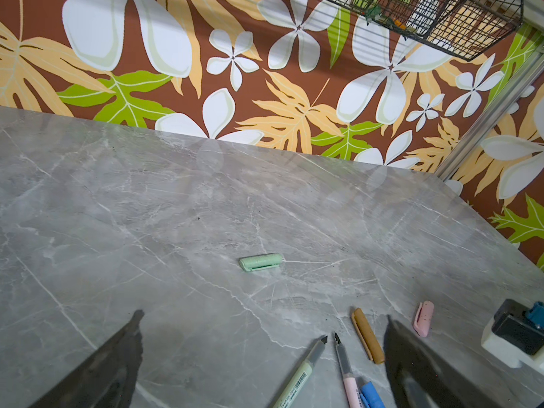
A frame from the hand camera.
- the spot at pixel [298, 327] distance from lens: 0.287m
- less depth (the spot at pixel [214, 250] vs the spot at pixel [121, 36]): the spot at pixel [214, 250]
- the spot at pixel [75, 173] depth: 0.338m
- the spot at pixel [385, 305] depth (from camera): 0.351m
